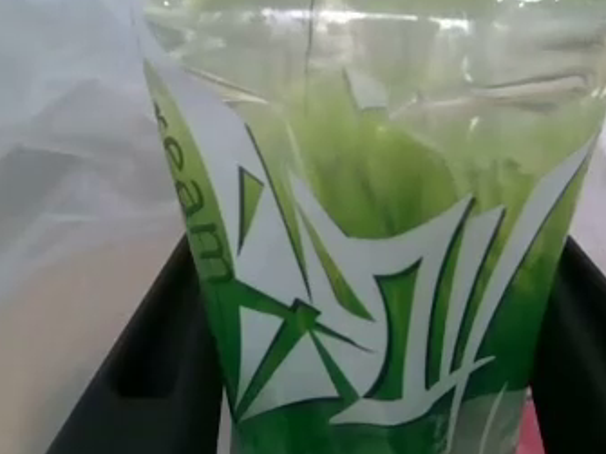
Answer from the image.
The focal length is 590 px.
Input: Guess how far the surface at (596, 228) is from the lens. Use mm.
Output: Around 191 millimetres.
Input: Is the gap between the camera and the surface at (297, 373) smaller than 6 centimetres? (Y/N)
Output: N
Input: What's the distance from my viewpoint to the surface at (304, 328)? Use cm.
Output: Roughly 8.0 centimetres.
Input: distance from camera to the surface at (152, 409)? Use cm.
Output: 7.5 centimetres from the camera.
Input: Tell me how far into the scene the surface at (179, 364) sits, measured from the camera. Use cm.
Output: Maybe 8.3 centimetres.
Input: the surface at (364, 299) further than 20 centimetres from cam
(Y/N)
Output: N
